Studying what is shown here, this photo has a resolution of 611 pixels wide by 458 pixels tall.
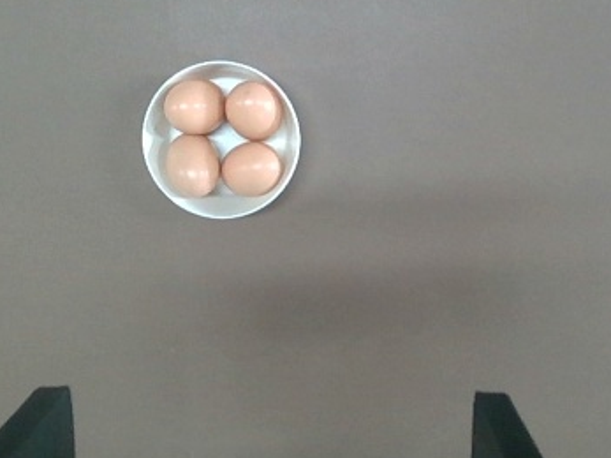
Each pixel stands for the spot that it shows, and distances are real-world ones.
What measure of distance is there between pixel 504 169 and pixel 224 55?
9.71 inches

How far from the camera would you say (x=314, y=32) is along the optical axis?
0.533 metres

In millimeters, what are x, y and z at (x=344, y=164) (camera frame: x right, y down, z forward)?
(32, -53, 556)

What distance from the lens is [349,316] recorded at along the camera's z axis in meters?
0.585

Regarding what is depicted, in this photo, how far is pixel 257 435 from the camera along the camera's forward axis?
0.612 metres

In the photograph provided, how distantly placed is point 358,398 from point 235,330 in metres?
0.122

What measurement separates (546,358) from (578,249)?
0.098m

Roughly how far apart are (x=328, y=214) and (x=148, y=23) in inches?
8.34

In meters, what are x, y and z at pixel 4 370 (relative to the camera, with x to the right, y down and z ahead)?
(-0.259, 0.121, 0.607)

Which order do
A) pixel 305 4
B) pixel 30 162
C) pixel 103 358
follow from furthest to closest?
pixel 103 358 > pixel 30 162 > pixel 305 4

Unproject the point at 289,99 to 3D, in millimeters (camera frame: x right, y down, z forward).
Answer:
(-13, -105, 546)

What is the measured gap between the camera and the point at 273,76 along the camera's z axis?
542 millimetres

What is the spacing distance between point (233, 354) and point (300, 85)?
0.235 meters

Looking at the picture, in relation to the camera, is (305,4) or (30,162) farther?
(30,162)

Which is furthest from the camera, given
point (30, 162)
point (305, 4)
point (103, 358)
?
point (103, 358)

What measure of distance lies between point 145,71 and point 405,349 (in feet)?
1.042

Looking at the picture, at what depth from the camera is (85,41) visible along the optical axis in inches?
21.31

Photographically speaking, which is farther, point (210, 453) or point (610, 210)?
point (210, 453)

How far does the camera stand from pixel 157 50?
541 mm

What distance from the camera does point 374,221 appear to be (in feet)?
1.857

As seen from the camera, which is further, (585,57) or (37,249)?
(37,249)

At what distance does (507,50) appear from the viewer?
531 mm

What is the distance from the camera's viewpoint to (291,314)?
0.587 m
